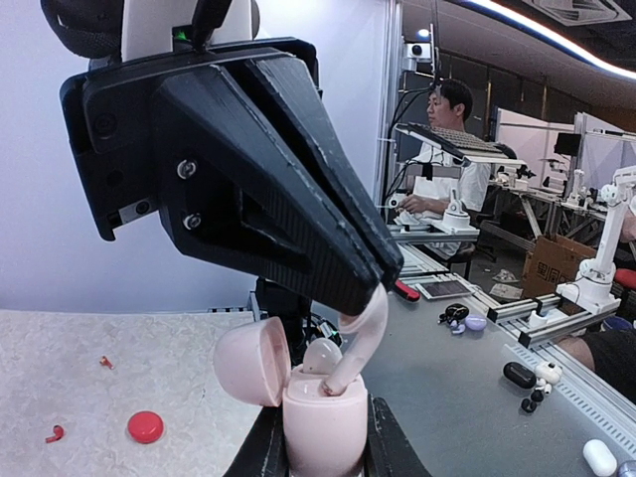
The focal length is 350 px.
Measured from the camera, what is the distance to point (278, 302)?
0.540 m

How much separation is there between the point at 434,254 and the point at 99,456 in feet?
4.251

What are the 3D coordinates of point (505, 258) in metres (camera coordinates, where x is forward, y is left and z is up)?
(3.773, -2.209, -0.229)

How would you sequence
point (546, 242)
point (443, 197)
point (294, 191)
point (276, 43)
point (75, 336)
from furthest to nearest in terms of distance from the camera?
point (546, 242), point (443, 197), point (75, 336), point (276, 43), point (294, 191)

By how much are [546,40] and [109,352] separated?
12.271 ft

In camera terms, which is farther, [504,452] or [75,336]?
[75,336]

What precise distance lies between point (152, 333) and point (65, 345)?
0.588ft

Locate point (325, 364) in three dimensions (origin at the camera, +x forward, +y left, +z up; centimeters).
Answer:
(9.2, -0.2, -3.4)

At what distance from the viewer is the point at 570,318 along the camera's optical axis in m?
0.667

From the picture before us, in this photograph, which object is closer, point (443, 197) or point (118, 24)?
point (118, 24)

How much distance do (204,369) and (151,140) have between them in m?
0.510

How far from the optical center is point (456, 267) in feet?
5.596

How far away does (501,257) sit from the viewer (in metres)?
3.809

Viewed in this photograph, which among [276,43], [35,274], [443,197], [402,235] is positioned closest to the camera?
[276,43]

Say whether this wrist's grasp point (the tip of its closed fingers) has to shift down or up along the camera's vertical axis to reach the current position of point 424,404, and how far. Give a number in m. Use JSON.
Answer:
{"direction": "down", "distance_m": 0.197}

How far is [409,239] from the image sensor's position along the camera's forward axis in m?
1.276

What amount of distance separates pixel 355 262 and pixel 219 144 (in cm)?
4.3

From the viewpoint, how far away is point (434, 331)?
0.673m

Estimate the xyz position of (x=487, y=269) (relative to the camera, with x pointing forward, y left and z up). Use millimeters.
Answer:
(3444, -1790, -322)

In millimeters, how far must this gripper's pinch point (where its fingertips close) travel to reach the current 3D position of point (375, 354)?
533

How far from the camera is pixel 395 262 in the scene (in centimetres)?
8.1

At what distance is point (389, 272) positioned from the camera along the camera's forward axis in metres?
0.082

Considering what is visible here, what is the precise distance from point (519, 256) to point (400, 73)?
391.3 cm

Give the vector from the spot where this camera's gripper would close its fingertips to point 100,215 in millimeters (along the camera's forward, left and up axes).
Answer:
(10, 76, 59)

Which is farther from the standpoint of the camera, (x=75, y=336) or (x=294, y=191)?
(x=75, y=336)

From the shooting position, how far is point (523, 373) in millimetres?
496

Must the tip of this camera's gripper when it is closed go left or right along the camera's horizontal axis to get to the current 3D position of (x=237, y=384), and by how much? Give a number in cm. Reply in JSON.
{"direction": "left", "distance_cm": 2.2}
